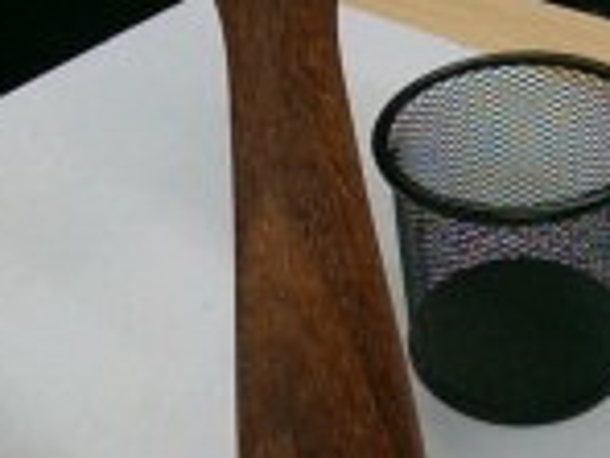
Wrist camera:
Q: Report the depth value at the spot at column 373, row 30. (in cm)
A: 55.0 cm.
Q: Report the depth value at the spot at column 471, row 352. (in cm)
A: 29.5 cm.
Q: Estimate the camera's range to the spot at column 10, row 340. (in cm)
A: Its depth is about 38.6 cm.
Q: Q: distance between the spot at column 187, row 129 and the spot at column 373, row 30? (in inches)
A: About 5.3 in apart.
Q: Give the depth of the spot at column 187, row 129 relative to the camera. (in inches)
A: Around 19.5 in.
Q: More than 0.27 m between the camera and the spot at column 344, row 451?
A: no
